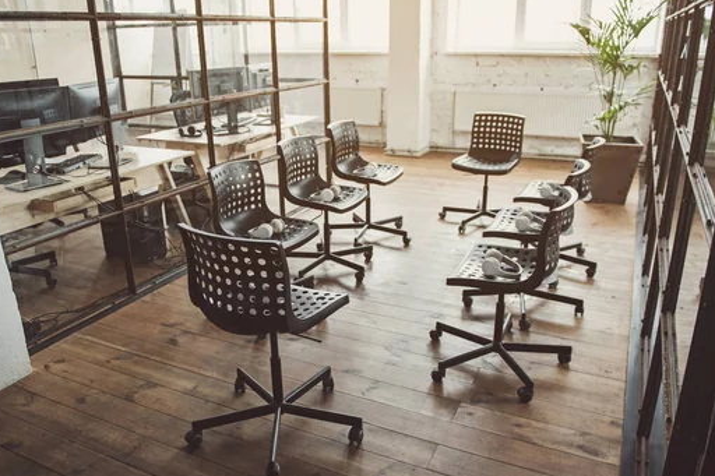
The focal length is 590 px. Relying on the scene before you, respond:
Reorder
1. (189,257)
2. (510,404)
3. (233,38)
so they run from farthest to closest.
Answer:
(233,38)
(510,404)
(189,257)

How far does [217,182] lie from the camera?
2806 millimetres

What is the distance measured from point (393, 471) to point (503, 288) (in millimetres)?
860

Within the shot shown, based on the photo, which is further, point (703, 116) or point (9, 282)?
point (9, 282)

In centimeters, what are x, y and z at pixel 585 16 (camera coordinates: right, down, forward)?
(240, -233, 624)

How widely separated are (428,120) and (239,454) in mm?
5486

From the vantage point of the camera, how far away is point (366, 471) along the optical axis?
210 centimetres

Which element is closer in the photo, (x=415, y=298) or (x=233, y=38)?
(x=415, y=298)

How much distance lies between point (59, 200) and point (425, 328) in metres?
2.14

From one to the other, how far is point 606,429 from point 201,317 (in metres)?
2.08

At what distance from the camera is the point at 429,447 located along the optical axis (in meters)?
2.21

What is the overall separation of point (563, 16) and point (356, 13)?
2.43m

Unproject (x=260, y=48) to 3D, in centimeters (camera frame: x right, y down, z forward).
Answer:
(-76, -148, 457)

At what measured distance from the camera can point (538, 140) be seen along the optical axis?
665 centimetres

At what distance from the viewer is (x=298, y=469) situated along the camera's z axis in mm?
2103

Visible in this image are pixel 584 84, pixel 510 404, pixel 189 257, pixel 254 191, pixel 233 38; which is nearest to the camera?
pixel 189 257

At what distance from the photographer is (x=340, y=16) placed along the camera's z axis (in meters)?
7.33

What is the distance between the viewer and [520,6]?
21.1 feet

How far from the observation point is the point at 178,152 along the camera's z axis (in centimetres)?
403

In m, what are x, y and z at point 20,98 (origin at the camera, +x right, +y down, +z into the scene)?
(-1.64, -0.68, 2.81)

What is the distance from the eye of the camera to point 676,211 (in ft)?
7.47

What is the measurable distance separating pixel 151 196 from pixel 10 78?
2068 mm

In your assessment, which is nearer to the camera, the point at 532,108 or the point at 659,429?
the point at 659,429
